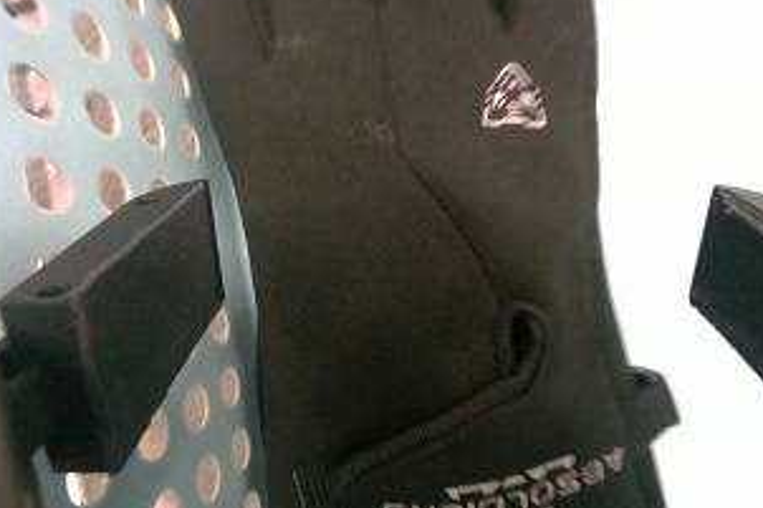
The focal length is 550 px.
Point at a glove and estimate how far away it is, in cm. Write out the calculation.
Position in the image: (390, 36)
Endpoints: (250, 252), (595, 187)
Size in the image = √((595 - 250)² + (252 - 187)²) = 351 px
Physical size ≈ 7.6 cm
Depth = focal length · physical size / size in the image = 550 · 7.6 / 351 = 11.9 cm
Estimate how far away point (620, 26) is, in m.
0.14
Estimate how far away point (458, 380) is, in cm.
10.8
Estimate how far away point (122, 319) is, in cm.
6.7
